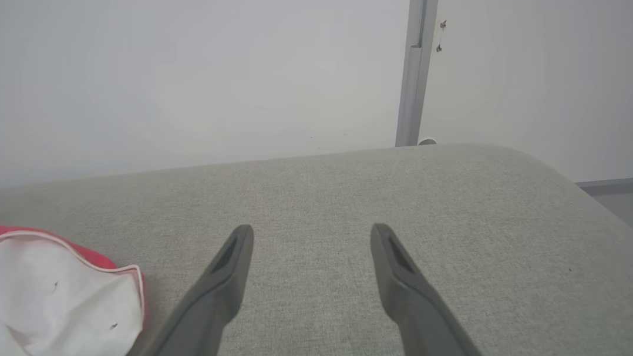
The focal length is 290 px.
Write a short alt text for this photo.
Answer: Two dark gripper fingers over a grey fabric-like surface, with a red-edged white cloth at the left and a pale wall behind.
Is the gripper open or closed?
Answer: The gripper is open, with a clear gap between its two fingers.
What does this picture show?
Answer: It shows two dark gripper fingers reaching over a broad grey surface with a rounded corner, with a white and red cloth-like item at the lower left and plain pale panels split by a vertical grey strip in the background.
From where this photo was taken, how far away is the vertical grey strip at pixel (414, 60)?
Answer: 56cm or so.
